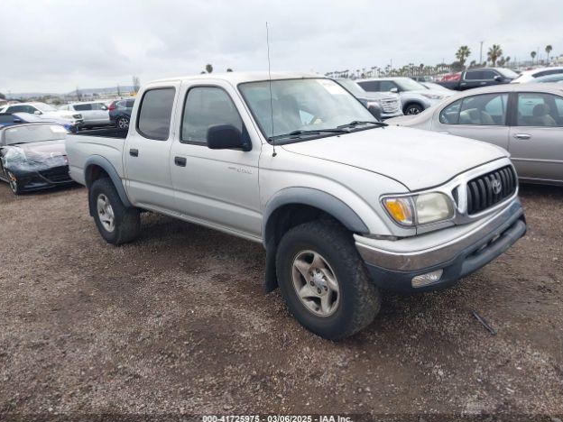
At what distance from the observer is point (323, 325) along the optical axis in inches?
127

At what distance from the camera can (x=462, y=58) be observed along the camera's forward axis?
75087mm

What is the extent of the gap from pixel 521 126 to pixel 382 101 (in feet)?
27.6

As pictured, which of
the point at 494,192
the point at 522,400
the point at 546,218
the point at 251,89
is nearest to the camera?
the point at 522,400

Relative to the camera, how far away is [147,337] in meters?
3.54

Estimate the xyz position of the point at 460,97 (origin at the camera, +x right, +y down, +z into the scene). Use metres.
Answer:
(2.62, -1.66, 6.78)

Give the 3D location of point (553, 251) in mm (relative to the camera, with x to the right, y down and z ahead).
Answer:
(2639, 389, 4503)

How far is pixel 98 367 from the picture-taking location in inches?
127

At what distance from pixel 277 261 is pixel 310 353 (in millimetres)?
682

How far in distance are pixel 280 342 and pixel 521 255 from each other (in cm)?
262

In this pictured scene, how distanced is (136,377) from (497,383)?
227 cm

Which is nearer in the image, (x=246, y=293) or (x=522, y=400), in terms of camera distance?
(x=522, y=400)

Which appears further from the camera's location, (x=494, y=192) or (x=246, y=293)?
(x=246, y=293)

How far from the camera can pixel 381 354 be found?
3118 mm

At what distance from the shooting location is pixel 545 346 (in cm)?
304

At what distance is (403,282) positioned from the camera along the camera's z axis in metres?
2.73

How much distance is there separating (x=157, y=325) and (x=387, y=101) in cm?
1208

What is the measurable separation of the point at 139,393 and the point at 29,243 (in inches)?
159

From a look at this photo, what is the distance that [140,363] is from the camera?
322 centimetres

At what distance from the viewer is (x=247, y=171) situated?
359cm

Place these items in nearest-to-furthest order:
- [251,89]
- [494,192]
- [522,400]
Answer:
[522,400] < [494,192] < [251,89]

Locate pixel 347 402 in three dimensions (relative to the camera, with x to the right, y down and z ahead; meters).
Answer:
(0.39, 1.12, 2.70)

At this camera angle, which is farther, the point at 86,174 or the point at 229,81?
the point at 86,174
